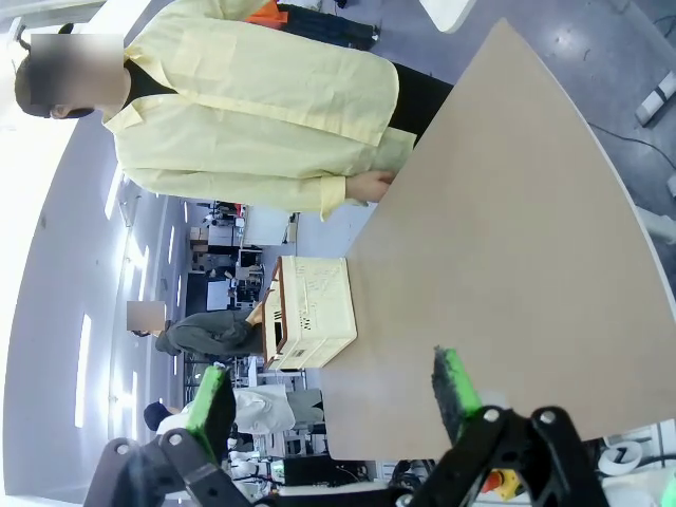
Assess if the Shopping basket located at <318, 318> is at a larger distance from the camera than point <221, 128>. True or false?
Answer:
True
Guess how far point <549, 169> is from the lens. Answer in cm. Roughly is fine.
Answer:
42 cm
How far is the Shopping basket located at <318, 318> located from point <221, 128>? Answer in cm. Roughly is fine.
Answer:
50 cm
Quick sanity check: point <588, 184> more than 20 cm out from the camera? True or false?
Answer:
True
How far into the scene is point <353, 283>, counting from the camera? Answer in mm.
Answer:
1087 mm
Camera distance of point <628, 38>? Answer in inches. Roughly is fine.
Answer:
29 in
